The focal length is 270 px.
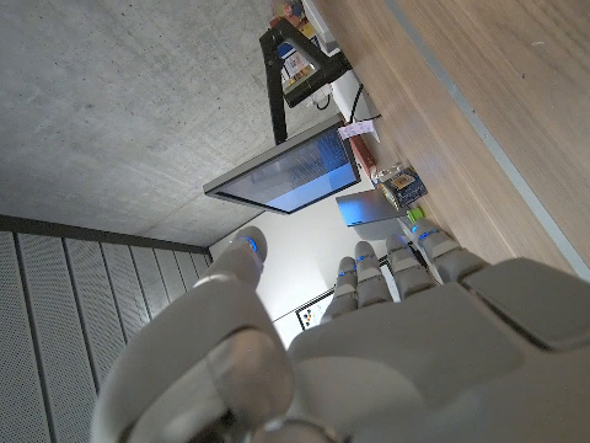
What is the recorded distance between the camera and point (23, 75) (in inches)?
36.36

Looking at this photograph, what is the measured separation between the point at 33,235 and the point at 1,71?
0.779 meters

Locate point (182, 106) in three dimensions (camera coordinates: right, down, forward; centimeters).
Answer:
(-49.8, -46.9, 127.6)

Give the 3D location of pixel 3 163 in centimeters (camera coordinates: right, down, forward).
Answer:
(-111.1, -20.1, 112.4)

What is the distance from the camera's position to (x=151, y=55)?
1044 mm

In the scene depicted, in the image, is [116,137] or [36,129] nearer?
[36,129]

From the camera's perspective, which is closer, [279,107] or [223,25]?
[279,107]

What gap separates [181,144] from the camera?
4.793 ft

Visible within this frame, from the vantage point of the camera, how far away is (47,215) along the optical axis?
145.1 cm

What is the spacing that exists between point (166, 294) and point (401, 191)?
1814mm

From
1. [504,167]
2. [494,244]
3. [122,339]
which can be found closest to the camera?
[504,167]

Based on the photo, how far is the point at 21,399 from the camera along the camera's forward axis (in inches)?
41.16

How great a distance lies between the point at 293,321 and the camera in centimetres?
226.5

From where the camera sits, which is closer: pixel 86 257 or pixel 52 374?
pixel 52 374

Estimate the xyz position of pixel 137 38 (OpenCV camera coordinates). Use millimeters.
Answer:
(-525, -560, 977)

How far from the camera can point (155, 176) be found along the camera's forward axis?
1.567 metres

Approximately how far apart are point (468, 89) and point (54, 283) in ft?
5.708

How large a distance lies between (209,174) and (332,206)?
1.064 metres

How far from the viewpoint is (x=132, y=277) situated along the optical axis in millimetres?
1759

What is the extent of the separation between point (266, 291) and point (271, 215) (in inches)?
24.68

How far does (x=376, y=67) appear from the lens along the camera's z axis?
460 mm

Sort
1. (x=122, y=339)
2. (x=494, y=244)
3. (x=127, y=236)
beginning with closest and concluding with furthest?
(x=494, y=244)
(x=122, y=339)
(x=127, y=236)

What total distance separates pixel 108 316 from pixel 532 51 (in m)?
1.838
